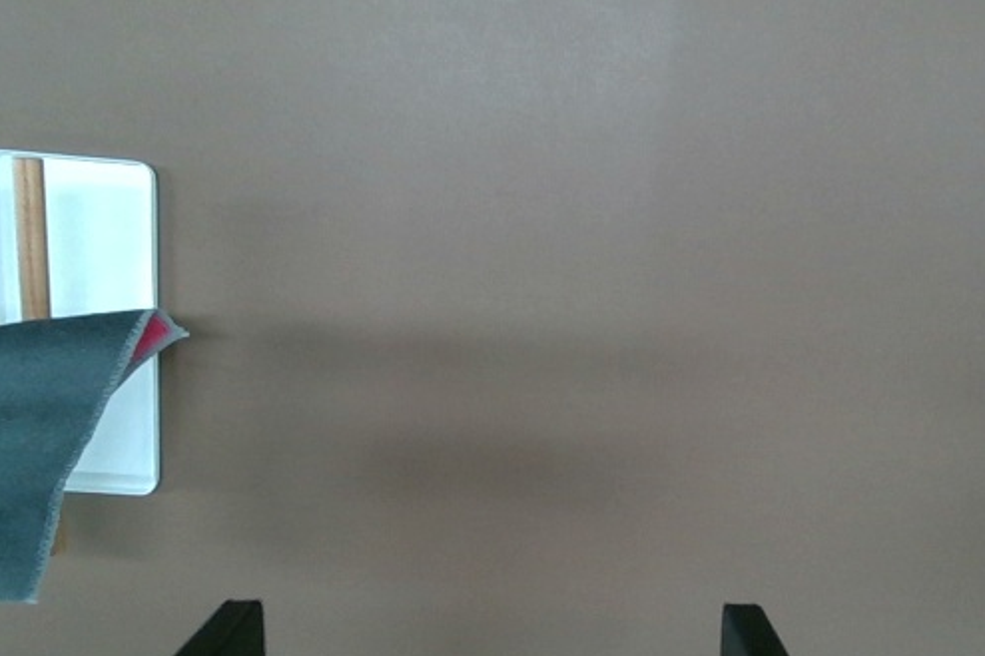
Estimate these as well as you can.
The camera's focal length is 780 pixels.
- Which way to the point at (32, 238) from the tool tip, left or right?
- left
- Tell me whether the jaws would still fall short of the point at (32, 238) once pushed 30 in along their axis.
- no
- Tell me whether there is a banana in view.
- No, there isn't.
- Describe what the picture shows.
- A white tray with a wooden stick and a dark blue-grey cloth draped over it sits at the left edge of a mostly bare brown surface, with two dark gripper tips at the bottom.
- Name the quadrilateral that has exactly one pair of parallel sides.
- A quadrilateral with exactly one pair of parallel sides is a trapezoid, also called a trapezium.
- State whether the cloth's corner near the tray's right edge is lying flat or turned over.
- Turned over
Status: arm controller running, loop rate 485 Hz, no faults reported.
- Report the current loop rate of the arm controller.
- 485 Hz
